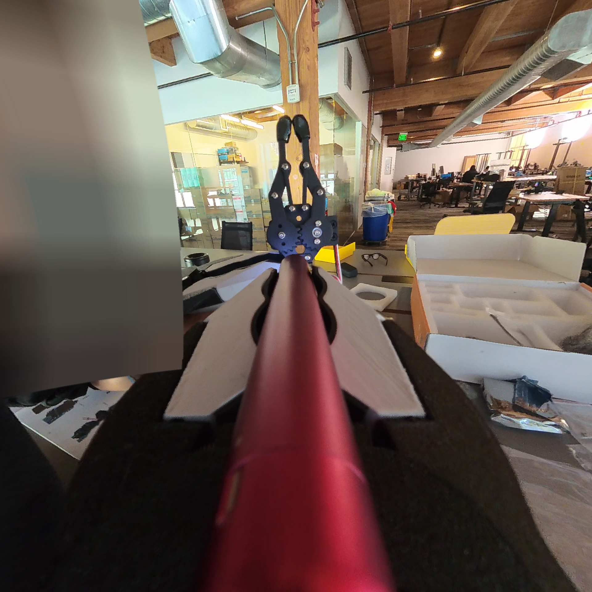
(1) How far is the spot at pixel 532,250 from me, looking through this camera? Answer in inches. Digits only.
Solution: 28.5
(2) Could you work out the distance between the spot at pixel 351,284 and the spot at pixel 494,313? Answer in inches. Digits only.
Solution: 40.7
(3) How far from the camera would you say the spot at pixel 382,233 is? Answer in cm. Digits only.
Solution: 498.5
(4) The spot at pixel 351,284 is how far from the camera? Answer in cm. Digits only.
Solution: 147.9
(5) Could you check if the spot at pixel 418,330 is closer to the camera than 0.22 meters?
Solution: no
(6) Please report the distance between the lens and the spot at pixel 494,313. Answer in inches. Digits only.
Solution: 17.8
